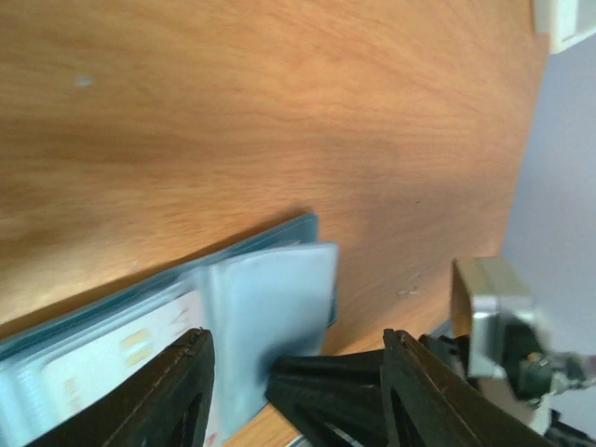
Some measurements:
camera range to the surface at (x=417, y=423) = 7 centimetres.
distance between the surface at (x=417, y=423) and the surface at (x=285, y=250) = 10 centimetres.
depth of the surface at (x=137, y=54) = 11 centimetres.
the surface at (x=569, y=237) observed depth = 58 centimetres.
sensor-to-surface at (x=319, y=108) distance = 18 centimetres.
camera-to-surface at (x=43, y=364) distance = 10 centimetres.
